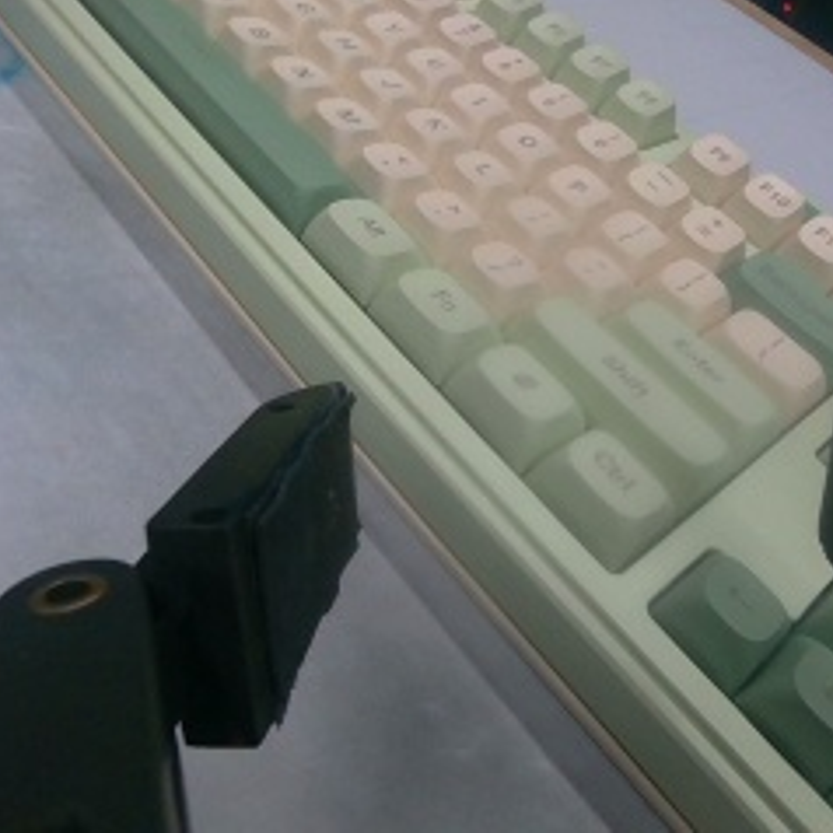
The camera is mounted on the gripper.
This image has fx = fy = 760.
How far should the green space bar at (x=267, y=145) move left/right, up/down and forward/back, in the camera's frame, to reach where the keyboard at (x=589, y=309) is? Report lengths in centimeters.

right by 7 cm; down by 4 cm; back by 0 cm

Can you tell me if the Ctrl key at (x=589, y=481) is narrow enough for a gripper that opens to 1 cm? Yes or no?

no

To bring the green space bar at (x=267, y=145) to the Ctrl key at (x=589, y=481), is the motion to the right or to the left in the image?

right

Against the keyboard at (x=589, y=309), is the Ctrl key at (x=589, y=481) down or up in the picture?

down

